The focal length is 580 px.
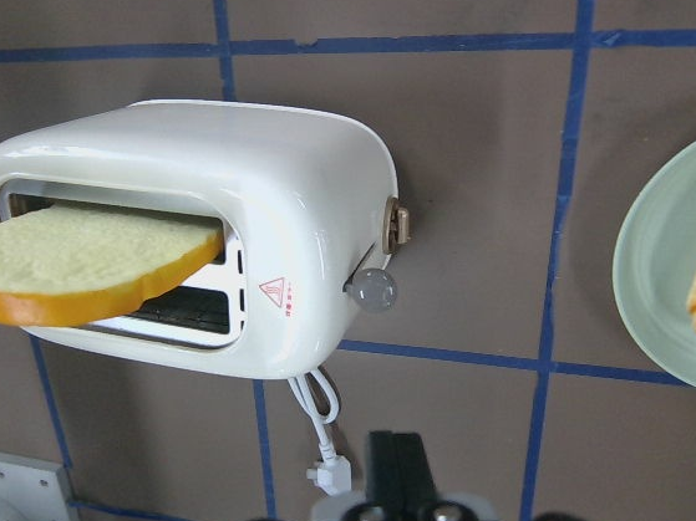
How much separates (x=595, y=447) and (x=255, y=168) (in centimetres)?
36.3

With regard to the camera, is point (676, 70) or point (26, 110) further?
point (26, 110)

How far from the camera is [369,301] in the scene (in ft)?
0.983

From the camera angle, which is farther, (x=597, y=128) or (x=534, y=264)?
(x=534, y=264)

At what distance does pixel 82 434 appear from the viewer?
62.1cm

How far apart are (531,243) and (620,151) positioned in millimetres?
85

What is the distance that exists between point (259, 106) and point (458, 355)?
0.248 meters

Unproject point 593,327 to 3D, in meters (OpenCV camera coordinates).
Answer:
(0.183, 0.050, 0.427)

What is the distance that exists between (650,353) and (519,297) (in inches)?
3.77

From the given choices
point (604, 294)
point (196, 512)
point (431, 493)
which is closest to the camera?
point (431, 493)

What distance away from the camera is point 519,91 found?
14.91 inches

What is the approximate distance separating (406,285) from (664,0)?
0.832ft

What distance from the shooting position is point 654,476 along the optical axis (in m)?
0.461

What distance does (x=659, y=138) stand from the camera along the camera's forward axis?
0.368m

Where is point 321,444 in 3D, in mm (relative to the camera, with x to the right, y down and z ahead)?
(-24, 167, 523)

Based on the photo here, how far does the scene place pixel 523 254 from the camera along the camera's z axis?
1.376 feet

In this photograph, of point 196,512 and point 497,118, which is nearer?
point 497,118

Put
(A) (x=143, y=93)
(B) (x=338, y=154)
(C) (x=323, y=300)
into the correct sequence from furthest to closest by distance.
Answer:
(A) (x=143, y=93) > (B) (x=338, y=154) > (C) (x=323, y=300)

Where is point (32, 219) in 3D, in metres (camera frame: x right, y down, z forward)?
(-0.165, -0.022, 0.303)

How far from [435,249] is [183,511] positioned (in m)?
0.417

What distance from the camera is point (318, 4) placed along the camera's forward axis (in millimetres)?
391

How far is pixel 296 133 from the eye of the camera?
0.349 m

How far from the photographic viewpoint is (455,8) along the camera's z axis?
1.215 ft
